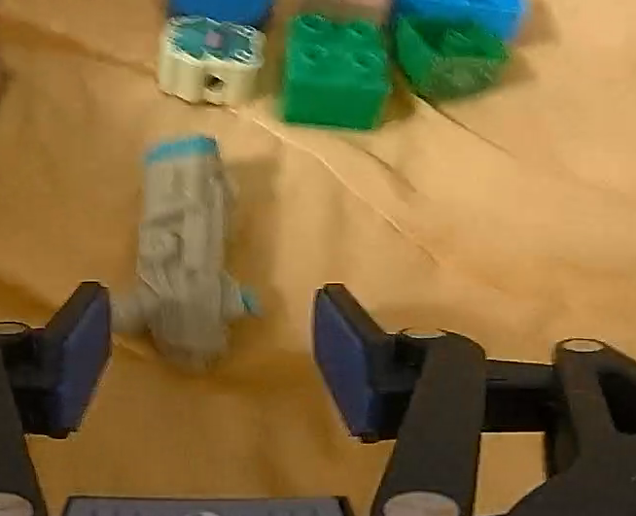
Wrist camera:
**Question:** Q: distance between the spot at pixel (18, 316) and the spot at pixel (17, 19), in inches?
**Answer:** About 4.4 inches.

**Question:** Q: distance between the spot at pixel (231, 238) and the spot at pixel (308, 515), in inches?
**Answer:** About 5.9 inches.

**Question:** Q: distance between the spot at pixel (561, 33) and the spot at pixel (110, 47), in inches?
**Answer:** About 6.9 inches.

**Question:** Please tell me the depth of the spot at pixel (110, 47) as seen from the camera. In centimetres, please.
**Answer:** About 23.0 centimetres.

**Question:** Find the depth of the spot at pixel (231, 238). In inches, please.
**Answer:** About 8.1 inches.

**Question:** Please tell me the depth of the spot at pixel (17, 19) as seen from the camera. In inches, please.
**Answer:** About 9.0 inches.

